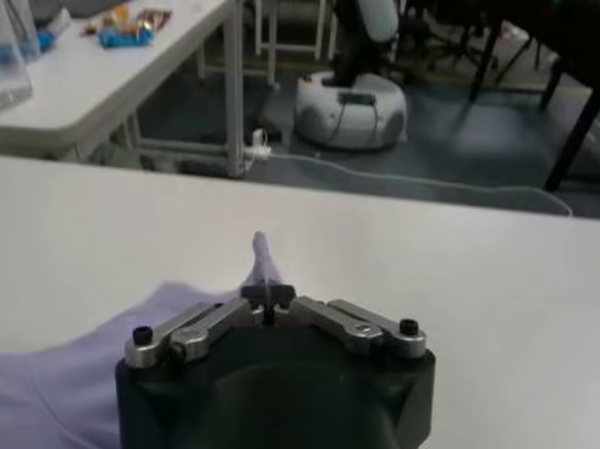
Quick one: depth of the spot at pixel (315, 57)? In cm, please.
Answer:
328.8
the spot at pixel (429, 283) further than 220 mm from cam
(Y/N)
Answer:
Y.
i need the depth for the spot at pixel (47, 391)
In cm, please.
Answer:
23.0
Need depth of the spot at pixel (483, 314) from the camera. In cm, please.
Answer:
26.9
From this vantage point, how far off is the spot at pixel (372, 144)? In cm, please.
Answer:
203.3
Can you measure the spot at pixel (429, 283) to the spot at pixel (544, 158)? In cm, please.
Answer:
228.2
